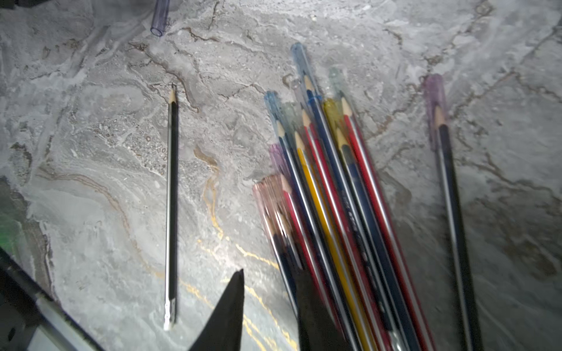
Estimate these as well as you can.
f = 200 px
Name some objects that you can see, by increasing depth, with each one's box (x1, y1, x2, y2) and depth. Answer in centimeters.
- black pencil: [433, 105, 483, 351], 10.8 cm
- red pencil: [342, 97, 435, 351], 11.3 cm
- yellow pencil: [295, 132, 377, 351], 11.9 cm
- purple plastic pencil cap: [424, 74, 448, 151], 13.2 cm
- black pencil: [163, 86, 179, 331], 15.2 cm

